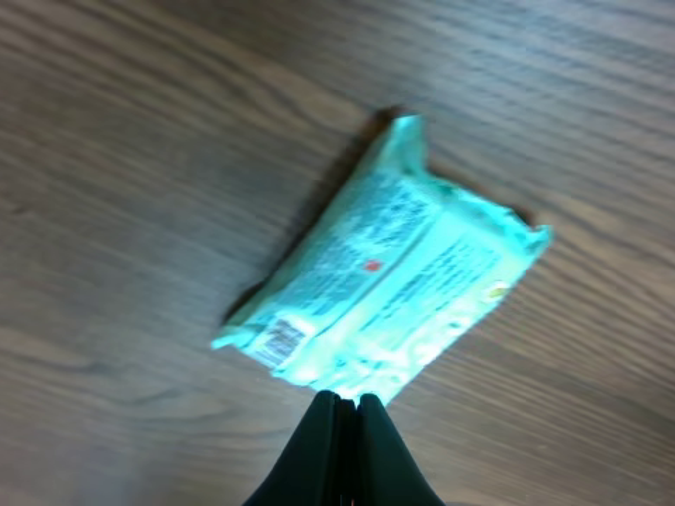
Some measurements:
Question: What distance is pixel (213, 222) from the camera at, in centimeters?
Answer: It's about 18.8 centimeters away.

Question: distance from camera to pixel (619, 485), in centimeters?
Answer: 24.7 centimeters.

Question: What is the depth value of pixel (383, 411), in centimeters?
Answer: 8.3 centimeters.

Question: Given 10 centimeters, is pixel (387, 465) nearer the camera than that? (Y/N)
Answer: Y.

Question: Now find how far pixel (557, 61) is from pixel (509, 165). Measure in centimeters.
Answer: Just about 3.8 centimeters.

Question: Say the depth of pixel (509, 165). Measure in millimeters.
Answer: 171 millimeters.

